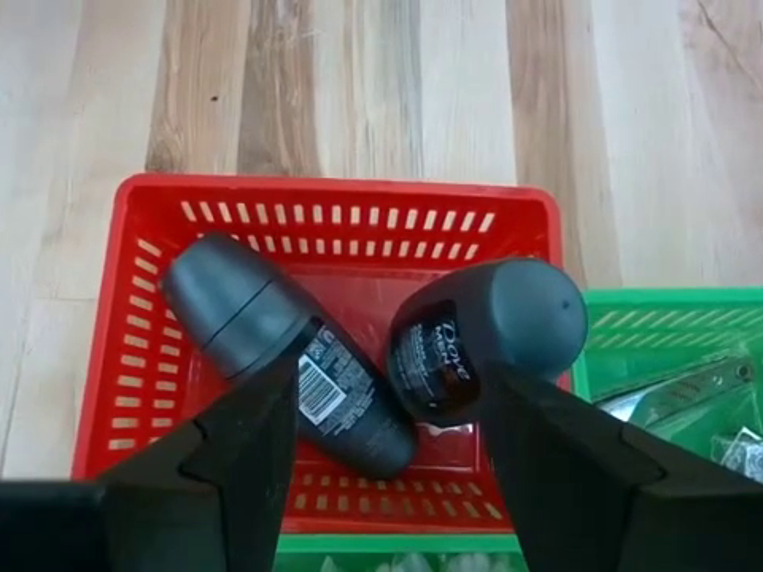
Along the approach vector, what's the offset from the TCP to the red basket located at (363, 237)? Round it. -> Around 4 in
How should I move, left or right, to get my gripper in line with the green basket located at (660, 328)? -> Right
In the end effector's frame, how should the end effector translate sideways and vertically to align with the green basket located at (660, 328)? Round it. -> 4 in right, 1 in down
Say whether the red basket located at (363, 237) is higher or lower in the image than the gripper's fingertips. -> Higher
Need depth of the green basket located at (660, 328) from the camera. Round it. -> Around 7 in
